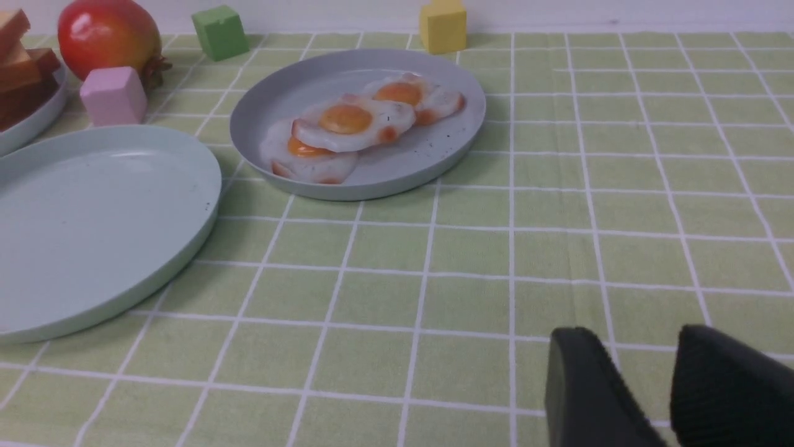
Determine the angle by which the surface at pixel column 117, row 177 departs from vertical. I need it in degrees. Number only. 88
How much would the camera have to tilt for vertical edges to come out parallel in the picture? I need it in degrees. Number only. 42
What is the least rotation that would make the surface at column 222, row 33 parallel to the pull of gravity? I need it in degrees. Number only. 3
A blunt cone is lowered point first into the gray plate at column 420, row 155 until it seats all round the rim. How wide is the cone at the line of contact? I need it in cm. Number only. 17.8
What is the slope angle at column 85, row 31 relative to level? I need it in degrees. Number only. 51
